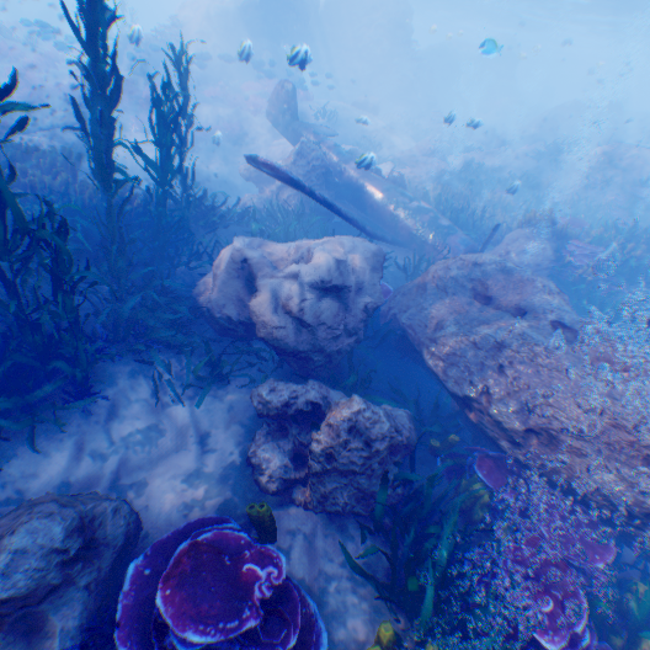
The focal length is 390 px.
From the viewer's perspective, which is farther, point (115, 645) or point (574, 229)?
point (574, 229)

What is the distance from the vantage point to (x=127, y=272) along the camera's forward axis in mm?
6754

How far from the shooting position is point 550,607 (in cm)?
387

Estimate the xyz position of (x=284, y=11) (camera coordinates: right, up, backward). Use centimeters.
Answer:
(-271, 2108, -2505)

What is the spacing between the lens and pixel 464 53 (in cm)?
3979

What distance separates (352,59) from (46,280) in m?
32.2

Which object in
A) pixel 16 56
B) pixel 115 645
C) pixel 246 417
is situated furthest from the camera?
pixel 16 56

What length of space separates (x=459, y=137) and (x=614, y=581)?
98.8ft

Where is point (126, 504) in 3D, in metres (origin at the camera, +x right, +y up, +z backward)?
(-2.25, -2.01, -4.49)

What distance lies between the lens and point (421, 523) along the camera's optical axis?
5.30m

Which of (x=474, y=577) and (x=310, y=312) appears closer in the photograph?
(x=474, y=577)

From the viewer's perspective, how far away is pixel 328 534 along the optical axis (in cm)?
479

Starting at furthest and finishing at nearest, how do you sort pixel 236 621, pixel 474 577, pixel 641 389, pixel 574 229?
pixel 574 229, pixel 641 389, pixel 474 577, pixel 236 621

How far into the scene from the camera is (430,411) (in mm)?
7094

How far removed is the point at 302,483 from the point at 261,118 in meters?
22.6

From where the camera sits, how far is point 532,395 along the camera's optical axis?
552 cm

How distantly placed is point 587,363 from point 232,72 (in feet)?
87.7

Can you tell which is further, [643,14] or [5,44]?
[643,14]

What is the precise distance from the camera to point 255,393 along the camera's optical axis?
552cm

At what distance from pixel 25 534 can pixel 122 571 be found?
48.7 inches

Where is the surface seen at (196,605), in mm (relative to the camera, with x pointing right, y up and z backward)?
(-1082, -2323, -3398)

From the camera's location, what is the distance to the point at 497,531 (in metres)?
5.52

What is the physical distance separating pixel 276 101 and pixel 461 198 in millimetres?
9061
